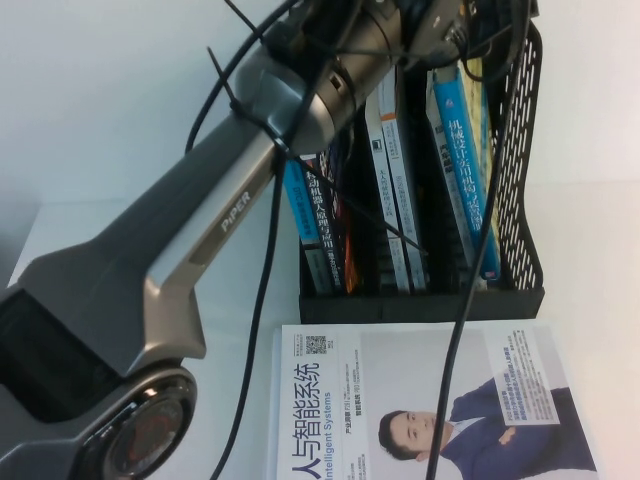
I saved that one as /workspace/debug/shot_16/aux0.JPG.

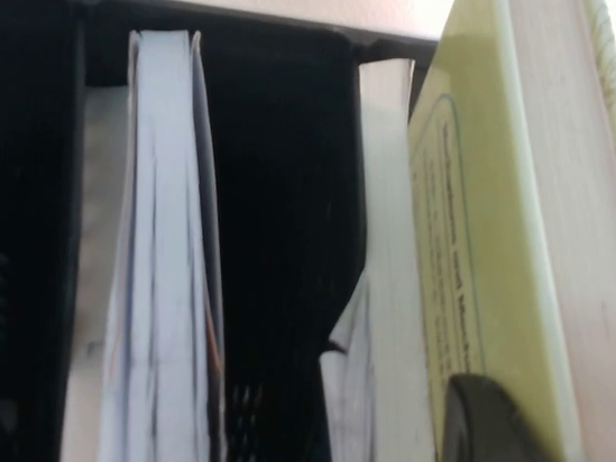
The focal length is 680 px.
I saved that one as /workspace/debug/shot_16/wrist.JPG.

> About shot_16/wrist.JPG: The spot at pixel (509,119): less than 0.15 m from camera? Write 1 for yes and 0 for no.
1
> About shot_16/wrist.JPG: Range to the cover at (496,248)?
0.112 m from the camera.
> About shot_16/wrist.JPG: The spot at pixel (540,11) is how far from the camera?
I'd say 0.107 m.
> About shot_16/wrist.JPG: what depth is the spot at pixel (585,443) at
0.085 m or so.
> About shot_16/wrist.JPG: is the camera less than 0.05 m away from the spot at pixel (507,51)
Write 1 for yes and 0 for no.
0
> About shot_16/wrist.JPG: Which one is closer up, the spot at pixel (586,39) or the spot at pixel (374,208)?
the spot at pixel (586,39)
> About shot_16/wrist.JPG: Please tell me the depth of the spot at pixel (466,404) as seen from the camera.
The depth is 0.096 m.
